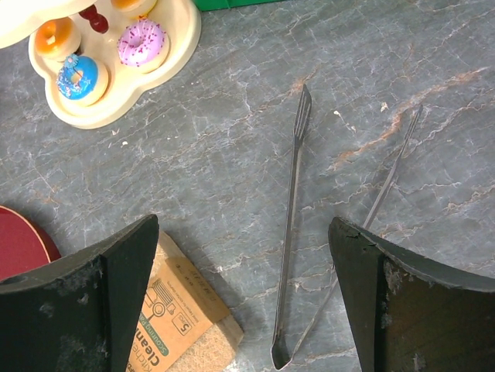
Q: Which way must you shift to be aligned with the purple donut at x=141, y=42: left or right?
A: left
Q: Which way must you shift to be aligned with the blue donut at x=78, y=75: left or right?
A: left
Q: Which way must you shift to be aligned with the red plate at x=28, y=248: left or right?
A: left
Q: What is the remaining forward travel for the fingers to reach the blue donut at x=78, y=75? Use millimeters. Leave out the unit.
A: 288
Q: If the hand keeps moving straight where it points, how far until the fingertips are level with the purple donut at x=141, y=42? Use millimeters. Leave out the unit.
A: 308
